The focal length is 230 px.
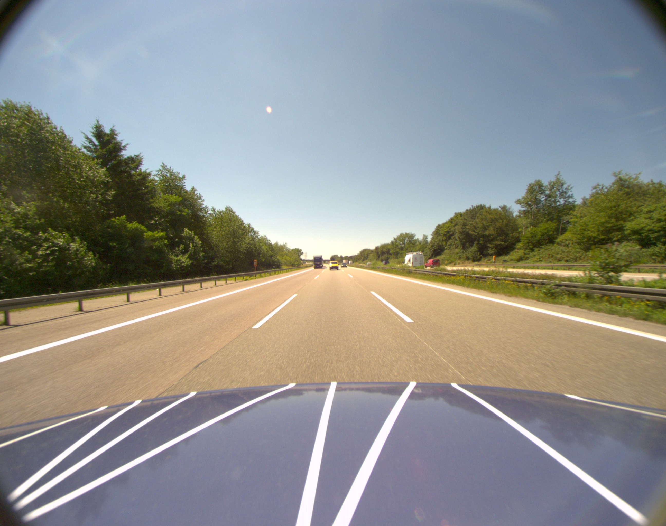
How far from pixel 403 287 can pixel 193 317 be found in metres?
11.1

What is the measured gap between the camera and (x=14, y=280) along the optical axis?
10669mm

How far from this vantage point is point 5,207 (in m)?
11.6

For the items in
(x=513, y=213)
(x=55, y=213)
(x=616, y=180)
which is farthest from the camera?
(x=513, y=213)

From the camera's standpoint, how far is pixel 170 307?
9.90 metres

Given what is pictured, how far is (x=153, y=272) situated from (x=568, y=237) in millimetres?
49803

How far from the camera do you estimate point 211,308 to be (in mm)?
9255

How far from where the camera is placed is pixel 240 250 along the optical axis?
32.8m

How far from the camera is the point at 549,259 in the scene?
33.5 m

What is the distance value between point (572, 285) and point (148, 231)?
93.8 ft

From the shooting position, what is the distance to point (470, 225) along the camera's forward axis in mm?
50829

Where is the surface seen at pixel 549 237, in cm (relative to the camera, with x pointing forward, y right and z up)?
(3511, 3235, 425)

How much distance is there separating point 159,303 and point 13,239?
789cm

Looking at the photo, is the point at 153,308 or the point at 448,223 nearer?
the point at 153,308

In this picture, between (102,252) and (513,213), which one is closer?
(102,252)

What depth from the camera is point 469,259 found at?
53494 mm

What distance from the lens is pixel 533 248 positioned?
38.2 meters

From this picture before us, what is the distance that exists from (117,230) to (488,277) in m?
25.8

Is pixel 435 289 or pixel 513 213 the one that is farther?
pixel 513 213

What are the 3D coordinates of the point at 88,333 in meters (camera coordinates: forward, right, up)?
(6.23, -6.54, -1.80)

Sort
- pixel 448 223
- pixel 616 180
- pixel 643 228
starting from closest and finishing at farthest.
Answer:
pixel 643 228 < pixel 616 180 < pixel 448 223

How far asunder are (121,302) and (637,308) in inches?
763

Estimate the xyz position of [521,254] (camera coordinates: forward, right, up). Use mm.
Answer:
(38546, 30823, 1908)
